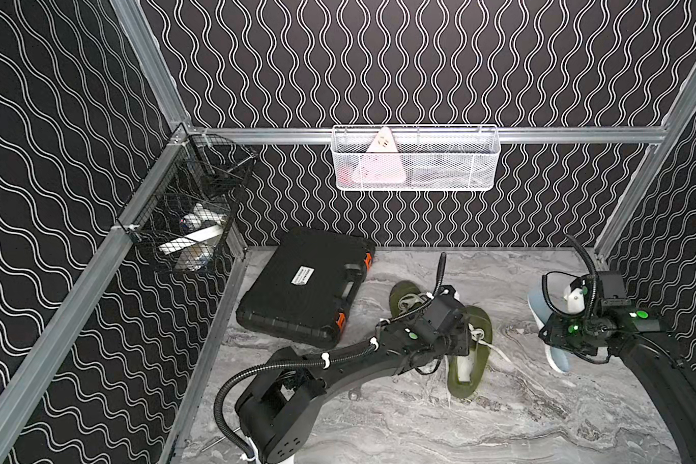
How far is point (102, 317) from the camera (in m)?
0.693
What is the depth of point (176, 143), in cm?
90.4
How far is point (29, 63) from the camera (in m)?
0.550
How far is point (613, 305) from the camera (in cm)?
62.4
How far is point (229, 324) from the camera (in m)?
1.057
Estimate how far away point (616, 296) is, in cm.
62.6
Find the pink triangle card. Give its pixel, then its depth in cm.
(381, 162), 91.3 cm
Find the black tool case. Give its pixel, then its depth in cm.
(301, 283), 104.8 cm
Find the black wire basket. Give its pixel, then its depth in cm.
(183, 215), 85.8 cm
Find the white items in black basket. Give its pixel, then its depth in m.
(201, 230), 0.762 m
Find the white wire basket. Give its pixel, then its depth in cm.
(441, 164), 96.6 cm
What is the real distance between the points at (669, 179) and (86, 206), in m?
1.262
